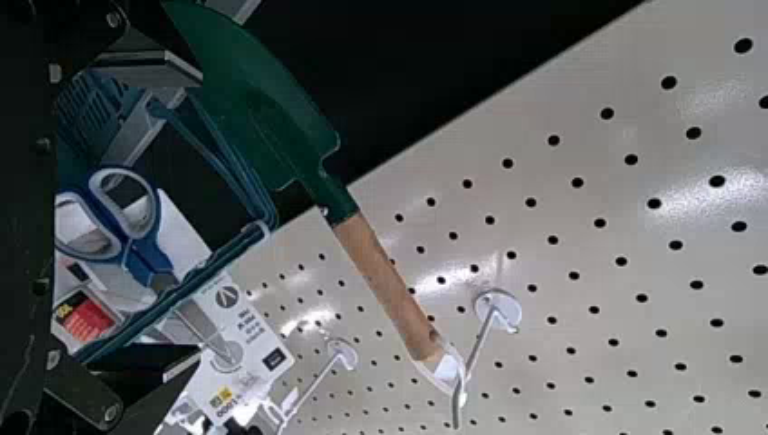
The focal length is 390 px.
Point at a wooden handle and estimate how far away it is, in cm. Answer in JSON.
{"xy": [354, 231], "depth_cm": 19.6}
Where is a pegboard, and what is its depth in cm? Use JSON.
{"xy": [576, 200], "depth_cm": 23.2}
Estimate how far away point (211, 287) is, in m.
0.30
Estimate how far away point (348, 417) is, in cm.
43.2
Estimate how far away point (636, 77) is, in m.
0.19
